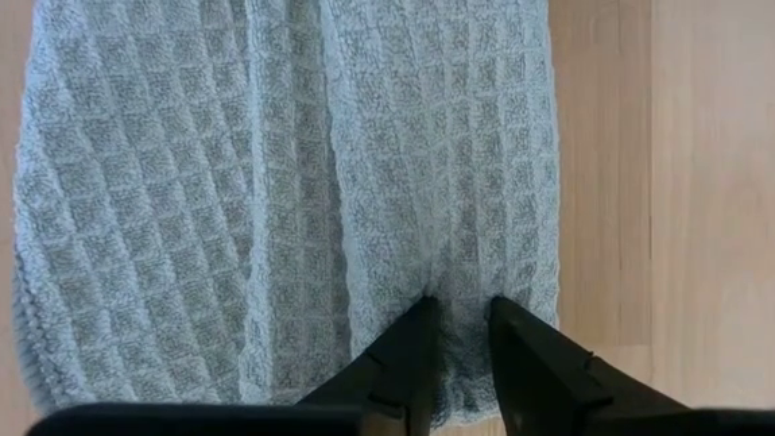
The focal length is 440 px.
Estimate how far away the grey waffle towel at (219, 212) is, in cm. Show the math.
Actual span ≈ 12.1 cm
Edge pixels: (16, 212), (555, 212)
Span in pixels = 555 - 16 = 539 px
Distance from the camera = focal length × actual span / span in pixels = 440 × 12.1 / 539 = 9.9 cm
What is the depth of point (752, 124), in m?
0.121
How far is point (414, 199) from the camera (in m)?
0.099
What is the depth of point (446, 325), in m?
0.103
